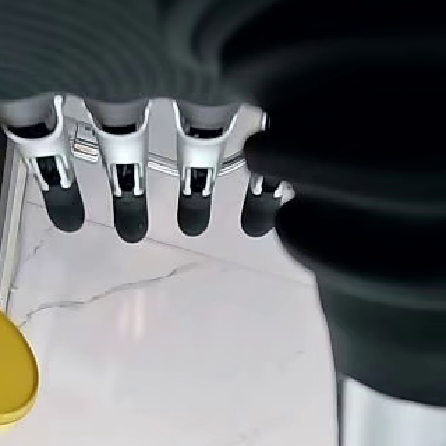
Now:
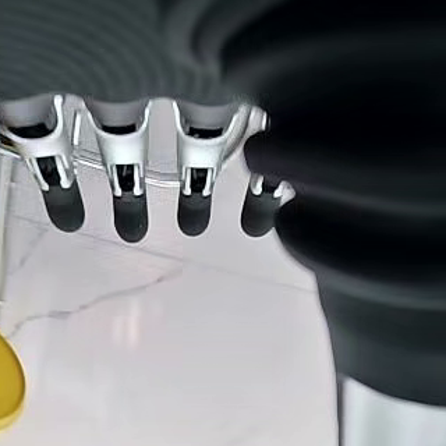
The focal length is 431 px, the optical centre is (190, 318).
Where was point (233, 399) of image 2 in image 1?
[242, 396]
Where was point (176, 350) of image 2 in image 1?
[187, 345]
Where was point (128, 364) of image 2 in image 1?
[139, 357]
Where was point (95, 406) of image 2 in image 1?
[103, 397]
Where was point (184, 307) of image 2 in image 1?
[198, 302]
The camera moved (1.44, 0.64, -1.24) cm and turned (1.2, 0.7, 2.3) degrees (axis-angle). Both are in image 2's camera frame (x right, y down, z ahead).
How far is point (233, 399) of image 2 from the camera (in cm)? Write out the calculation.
In image 1: (242, 396)
Lens distortion: small
Without the rotation = (242, 396) rotated by (-1.2, -0.7, -2.3) degrees = (240, 403)
Disparity in x = 240 - 233 = 7 px, too small to triangulate
Depth ≈ 93.2 cm
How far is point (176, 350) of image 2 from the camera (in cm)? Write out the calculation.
In image 1: (187, 345)
Lens distortion: small
Without the rotation = (187, 345) rotated by (-1.2, -0.7, -2.3) degrees = (183, 354)
Disparity in x = 183 - 176 = 7 px, too small to triangulate
Depth ≈ 85.6 cm
